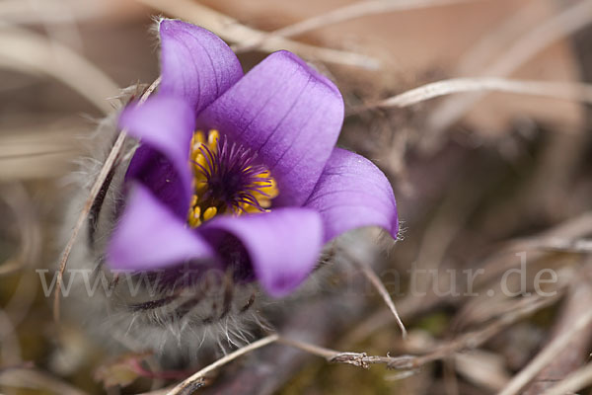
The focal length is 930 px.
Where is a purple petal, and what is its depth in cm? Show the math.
Pixel: (282, 120)
Edge pixels: (253, 69), (316, 182)
Span in the image = √((316 - 253)² + (182 - 69)²) = 129 px
True span ≈ 2.0 cm
Depth = focal length × true span / span in the image = 930 × 2.0 / 129 = 14.4 cm
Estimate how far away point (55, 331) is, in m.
0.178
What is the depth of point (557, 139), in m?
0.215
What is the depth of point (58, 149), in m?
0.196
